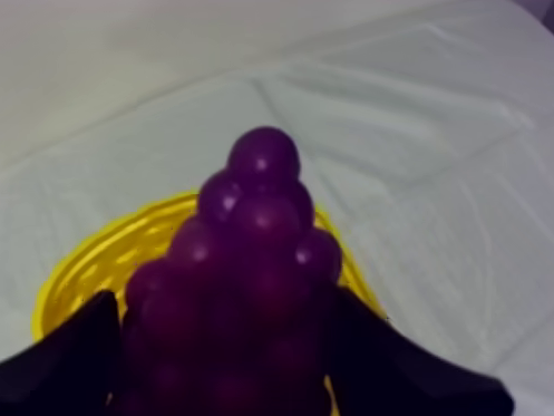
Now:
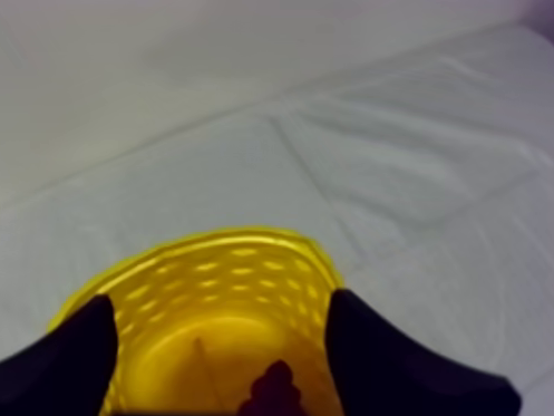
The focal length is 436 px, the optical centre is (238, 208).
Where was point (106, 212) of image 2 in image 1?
[88, 178]
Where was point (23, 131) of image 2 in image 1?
[2, 98]
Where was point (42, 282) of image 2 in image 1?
[25, 253]
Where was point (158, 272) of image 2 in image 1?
[149, 233]
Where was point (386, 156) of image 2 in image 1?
[368, 117]
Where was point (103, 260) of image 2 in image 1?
[86, 227]
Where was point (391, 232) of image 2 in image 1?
[377, 191]
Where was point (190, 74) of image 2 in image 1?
[170, 37]
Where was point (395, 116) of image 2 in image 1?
[376, 78]
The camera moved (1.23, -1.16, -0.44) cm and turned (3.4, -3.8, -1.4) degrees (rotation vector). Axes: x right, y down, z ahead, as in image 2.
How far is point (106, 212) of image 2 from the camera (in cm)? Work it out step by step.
Match in image 1: (88, 178)
Lens distortion: too large to triangulate
Depth by eye ≈ 40.0 cm
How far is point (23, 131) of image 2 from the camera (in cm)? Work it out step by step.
Match in image 1: (2, 98)
Lens distortion: too large to triangulate
Depth by eye ≈ 37.2 cm
